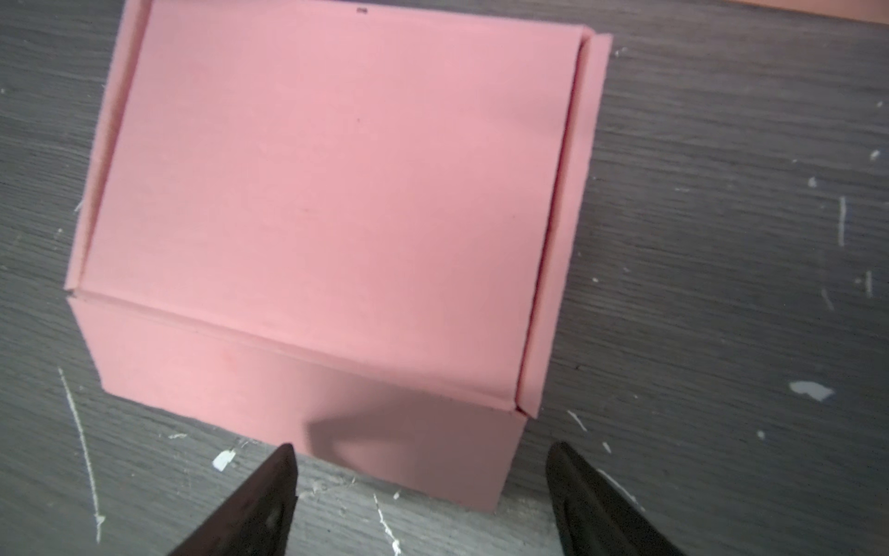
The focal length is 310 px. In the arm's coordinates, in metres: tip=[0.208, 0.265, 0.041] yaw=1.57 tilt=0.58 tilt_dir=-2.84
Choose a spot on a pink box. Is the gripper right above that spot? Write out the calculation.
Pink box: at (341, 157)
Going straight down, the gripper lands at: (423, 453)
Error right in the image ≈ -0.022 m
Error up in the image ≈ 0.084 m
Image right, in the arm's axes = (cos(yaw), sin(yaw)) = (cos(1.57), sin(1.57)) = (0.001, 1.000)
Image up, in the arm's axes = (-sin(yaw), cos(yaw)) = (-1.000, 0.001)
Move = error right · image right + error up · image up = -0.022 · (0.001, 1.000) + 0.084 · (-1.000, 0.001) = (-0.084, -0.022) m
Goal = tip + move = (0.208, 0.265) + (-0.084, -0.022) = (0.124, 0.243) m
Distance to move = √((-0.084)² + (-0.022)²) = 0.087 m
Lined up (within 0.02 m)? 0.087 ≥ 0.02, so no
